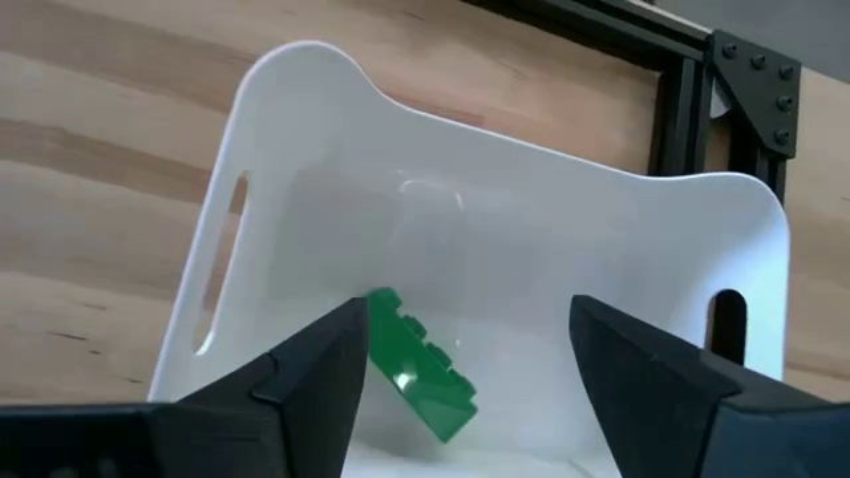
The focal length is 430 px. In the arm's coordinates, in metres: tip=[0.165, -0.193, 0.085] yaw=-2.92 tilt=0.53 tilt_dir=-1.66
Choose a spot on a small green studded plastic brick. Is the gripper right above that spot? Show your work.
Small green studded plastic brick: at (412, 360)
Going straight down, the gripper lands at: (416, 307)
Offset right in the picture ≈ -0.005 m
Offset up in the picture ≈ -0.021 m
Picture right, in the arm's axes = (cos(yaw), sin(yaw)) = (cos(-2.92), sin(-2.92)) = (-0.976, -0.220)
Picture up, in the arm's axes = (-sin(yaw), cos(yaw)) = (0.220, -0.976)
Move = offset right × picture right + offset up × picture up = -0.005 × (-0.976, -0.220) + (-0.021) × (0.220, -0.976) = (0.000, 0.022) m
New position = tip + move = (0.165, -0.193) + (0.000, 0.022) = (0.165, -0.171) m
Length of the move = √(0.000² + 0.022²) = 0.022 m
Lined up (within 0.02 m)? 0.022 ≥ 0.02, so no
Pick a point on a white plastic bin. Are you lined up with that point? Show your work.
White plastic bin: at (405, 201)
Going straight down, the gripper lands at: (416, 307)
Offset right in the picture ≈ -0.007 m
Offset up in the picture ≈ 0.052 m
Picture right, in the arm's axes = (cos(yaw), sin(yaw)) = (cos(-2.92), sin(-2.92)) = (-0.976, -0.220)
Picture up, in the arm's axes = (-sin(yaw), cos(yaw)) = (0.220, -0.976)
Move = offset right × picture right + offset up × picture up = -0.007 × (-0.976, -0.220) + 0.052 × (0.220, -0.976) = (0.018, -0.049) m
New position = tip + move = (0.165, -0.193) + (0.018, -0.049) = (0.183, -0.242) m
Length of the move = √(0.018² + (-0.049)²) = 0.052 m
Lined up (within 0.02 m)? 0.052 ≥ 0.02, so no
